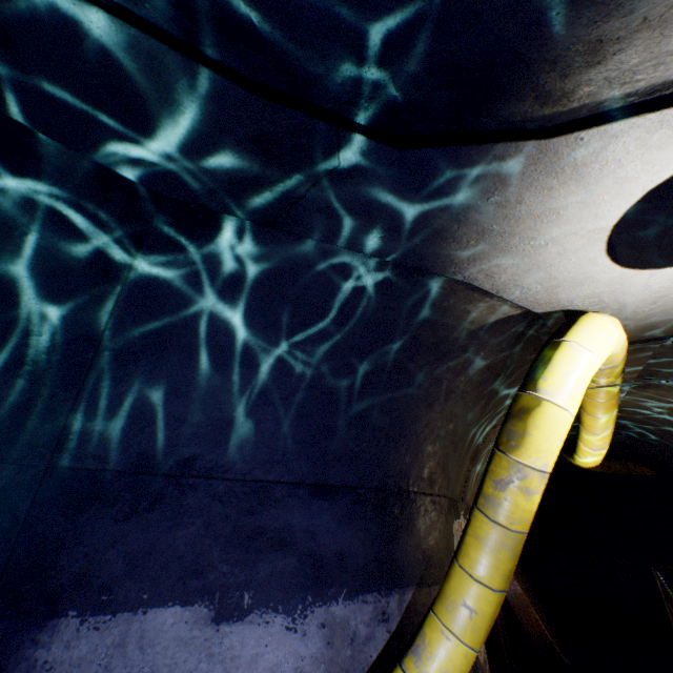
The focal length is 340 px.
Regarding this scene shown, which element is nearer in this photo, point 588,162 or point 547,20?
point 547,20

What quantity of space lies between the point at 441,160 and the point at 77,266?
2623 mm

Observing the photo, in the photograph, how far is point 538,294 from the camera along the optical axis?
3053 mm

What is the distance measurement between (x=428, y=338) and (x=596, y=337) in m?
1.37

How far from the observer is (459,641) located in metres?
2.48

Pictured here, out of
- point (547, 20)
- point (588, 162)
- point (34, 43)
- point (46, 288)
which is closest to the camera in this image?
point (547, 20)

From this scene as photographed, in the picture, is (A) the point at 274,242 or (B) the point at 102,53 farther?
(A) the point at 274,242

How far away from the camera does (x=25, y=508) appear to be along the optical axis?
2510mm

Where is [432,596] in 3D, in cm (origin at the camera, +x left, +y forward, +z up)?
(-103, 361, -279)

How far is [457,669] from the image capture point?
2447 mm

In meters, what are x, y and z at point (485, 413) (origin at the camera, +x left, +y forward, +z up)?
(-2.08, 4.70, -1.08)

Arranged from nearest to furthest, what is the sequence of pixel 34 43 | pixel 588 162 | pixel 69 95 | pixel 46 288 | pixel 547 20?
pixel 547 20
pixel 34 43
pixel 69 95
pixel 588 162
pixel 46 288

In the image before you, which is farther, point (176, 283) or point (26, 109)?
point (176, 283)

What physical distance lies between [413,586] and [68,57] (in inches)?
188

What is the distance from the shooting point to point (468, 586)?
2.58m

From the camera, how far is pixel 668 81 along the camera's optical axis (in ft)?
5.47

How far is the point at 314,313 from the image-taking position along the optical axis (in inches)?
122

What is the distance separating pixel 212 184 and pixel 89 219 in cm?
96

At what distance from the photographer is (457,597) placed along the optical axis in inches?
102

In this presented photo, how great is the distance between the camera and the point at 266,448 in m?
3.26

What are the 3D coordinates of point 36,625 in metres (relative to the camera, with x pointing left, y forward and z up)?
(2.07, 2.32, -1.99)

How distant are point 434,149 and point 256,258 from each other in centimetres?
152

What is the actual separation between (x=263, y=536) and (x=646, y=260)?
12.9 ft
